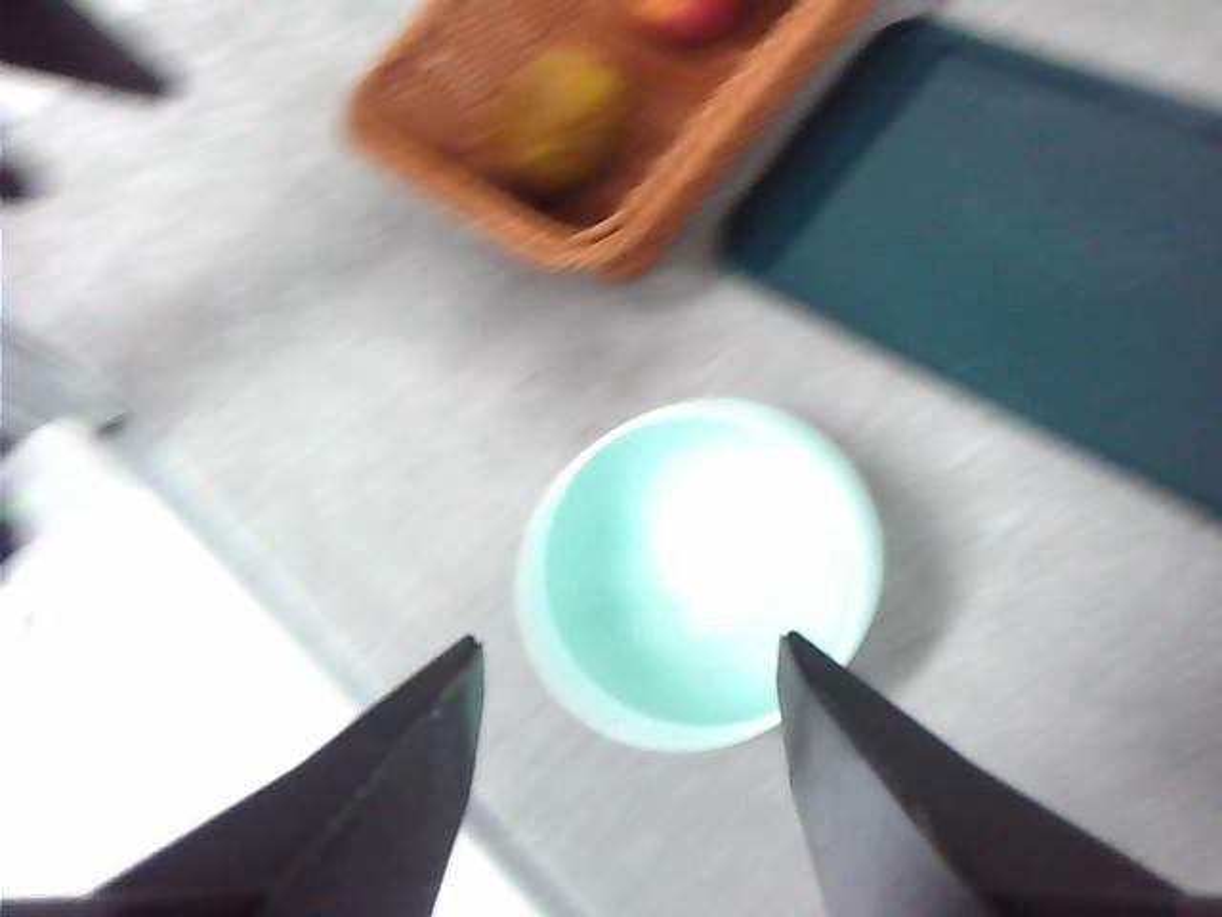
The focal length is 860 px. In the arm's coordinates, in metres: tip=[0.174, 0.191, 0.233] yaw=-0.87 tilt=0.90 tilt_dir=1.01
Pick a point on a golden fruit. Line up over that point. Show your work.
Golden fruit: at (556, 115)
Where the gripper would land: (836, 807)
Offset right in the picture ≈ -0.088 m
Offset up in the picture ≈ 0.288 m
Picture right, in the arm's axes = (cos(yaw), sin(yaw)) = (cos(-0.87), sin(-0.87)) = (0.645, -0.764)
Picture up, in the arm's axes = (-sin(yaw), cos(yaw)) = (0.764, 0.645)
Move = offset right * picture right + offset up * picture up = -0.088 * (0.645, -0.764) + 0.288 * (0.764, 0.645) = (0.163, 0.253) m
Goal = tip + move = (0.174, 0.191) + (0.163, 0.253) = (0.337, 0.444) m
Distance to move = sqrt(0.163^2 + 0.253^2) = 0.301 m
Lined up already (within 0.02 m)? 0.301 >= 0.02, so no
